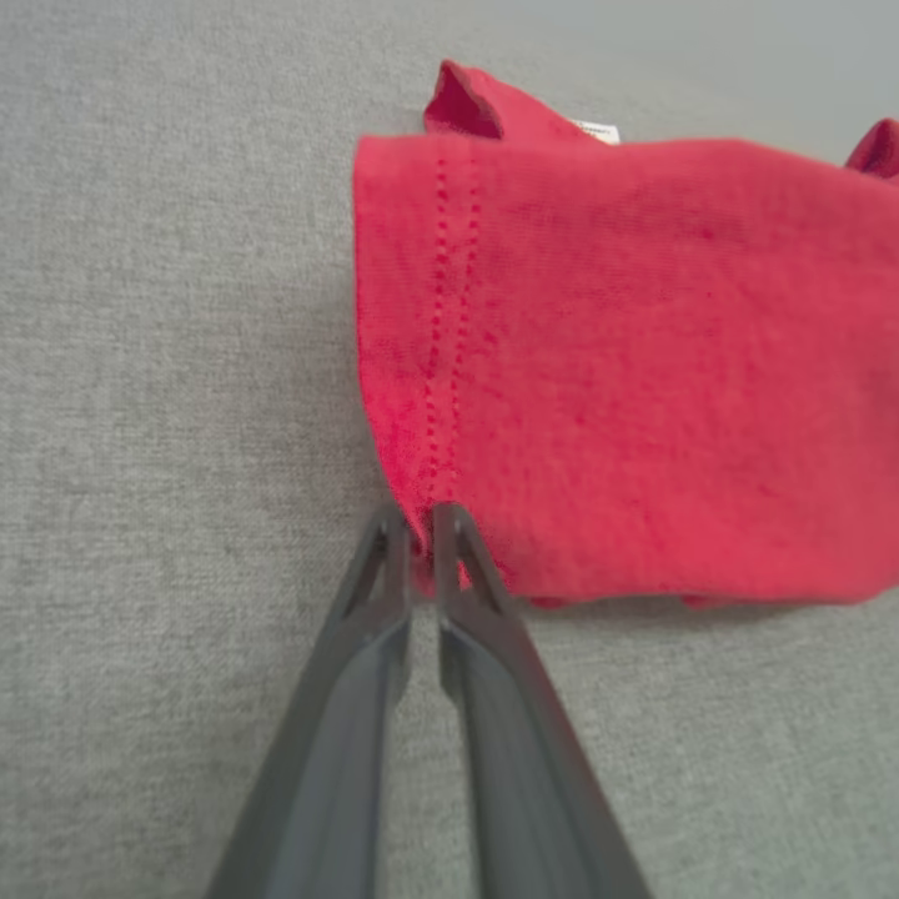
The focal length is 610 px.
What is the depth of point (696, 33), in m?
0.66
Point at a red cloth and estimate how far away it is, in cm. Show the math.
Position in the image: (737, 357)
Endpoints: (731, 598), (733, 140)
Apparent size = sqrt((733 - 731)**2 + (598 - 140)**2) = 458 px
Physical size ~ 9.1 cm
Depth = focal length * physical size / apparent size = 610 * 9.1 / 458 = 12.1 cm
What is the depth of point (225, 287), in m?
0.14
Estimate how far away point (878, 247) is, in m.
0.12
